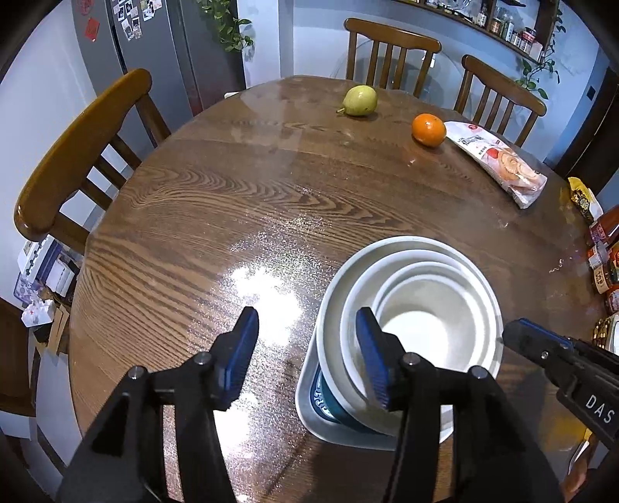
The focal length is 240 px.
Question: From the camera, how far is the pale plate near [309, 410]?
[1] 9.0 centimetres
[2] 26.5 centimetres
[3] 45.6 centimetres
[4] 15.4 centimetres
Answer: [4]

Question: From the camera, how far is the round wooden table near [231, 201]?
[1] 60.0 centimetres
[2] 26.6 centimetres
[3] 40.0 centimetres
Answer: [2]

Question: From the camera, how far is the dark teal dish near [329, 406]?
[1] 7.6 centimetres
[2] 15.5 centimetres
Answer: [2]

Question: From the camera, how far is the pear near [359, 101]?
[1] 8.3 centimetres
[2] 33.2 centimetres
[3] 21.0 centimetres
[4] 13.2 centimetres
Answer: [2]

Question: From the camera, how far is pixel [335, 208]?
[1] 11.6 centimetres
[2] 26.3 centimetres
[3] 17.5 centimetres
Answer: [2]

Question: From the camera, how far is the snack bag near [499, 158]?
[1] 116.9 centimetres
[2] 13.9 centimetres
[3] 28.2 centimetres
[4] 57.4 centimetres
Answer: [3]

